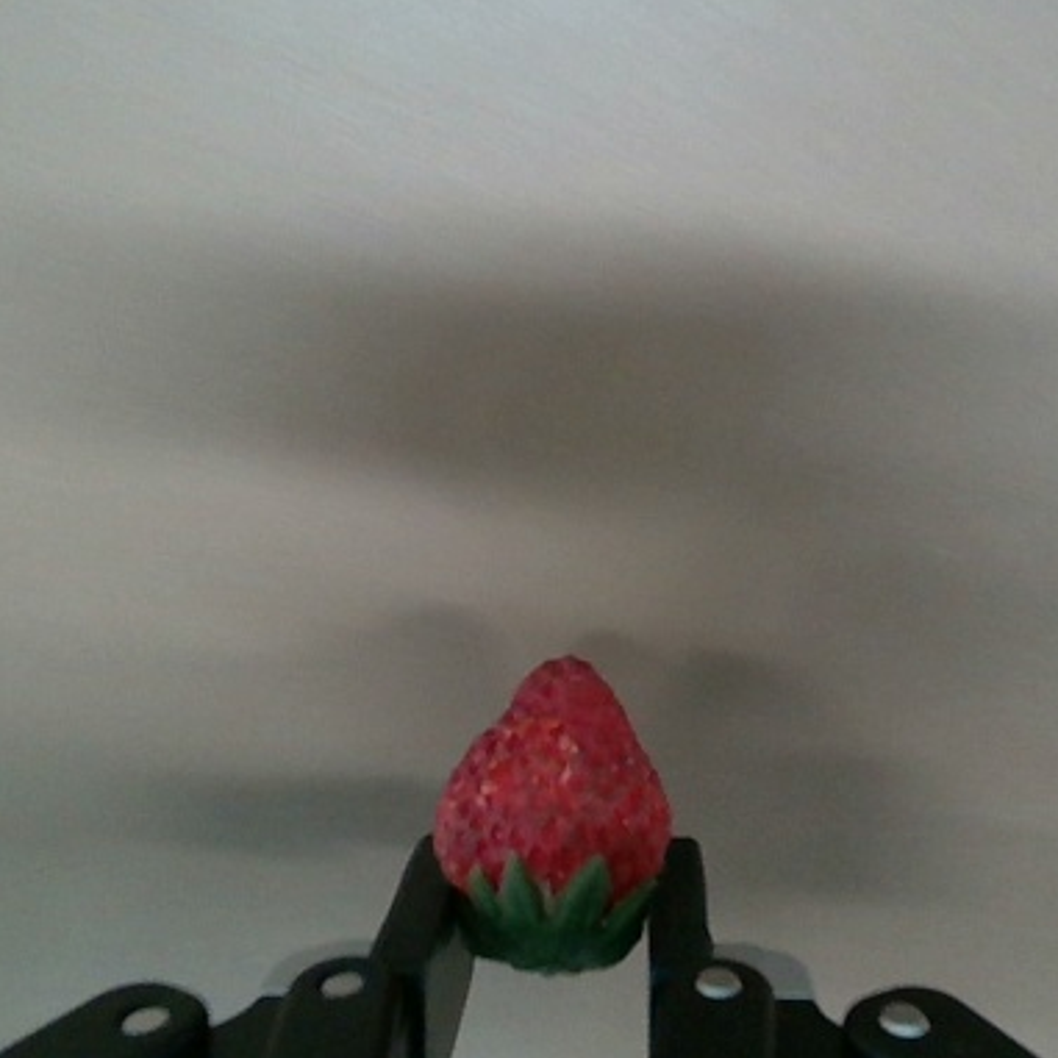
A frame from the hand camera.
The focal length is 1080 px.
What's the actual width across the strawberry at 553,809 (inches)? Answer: About 1.2in
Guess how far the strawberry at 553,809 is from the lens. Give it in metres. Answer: About 0.135m
